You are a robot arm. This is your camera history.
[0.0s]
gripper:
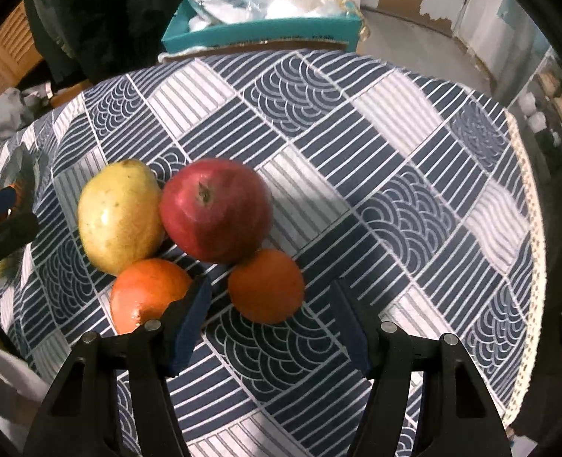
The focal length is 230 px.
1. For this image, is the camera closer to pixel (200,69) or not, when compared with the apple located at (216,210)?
no
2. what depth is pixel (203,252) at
about 125mm
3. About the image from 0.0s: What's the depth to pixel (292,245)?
about 165mm
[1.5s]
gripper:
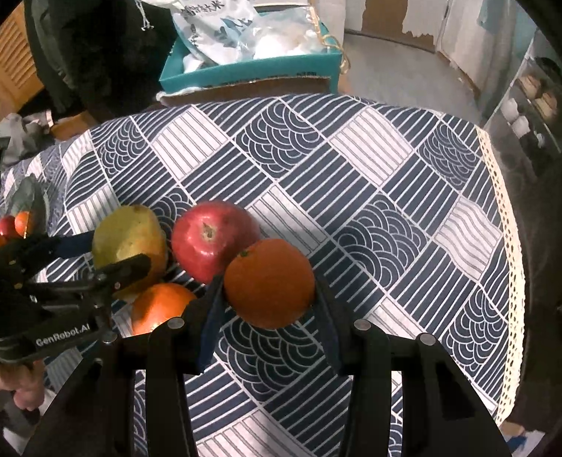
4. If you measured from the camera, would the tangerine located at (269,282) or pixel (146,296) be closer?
the tangerine located at (269,282)
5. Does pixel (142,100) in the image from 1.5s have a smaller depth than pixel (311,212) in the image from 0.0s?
no
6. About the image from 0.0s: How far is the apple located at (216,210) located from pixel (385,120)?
about 168mm
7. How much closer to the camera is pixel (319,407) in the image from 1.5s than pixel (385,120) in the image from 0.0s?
32mm
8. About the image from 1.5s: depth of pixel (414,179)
about 214mm
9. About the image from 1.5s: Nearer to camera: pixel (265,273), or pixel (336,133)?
pixel (265,273)
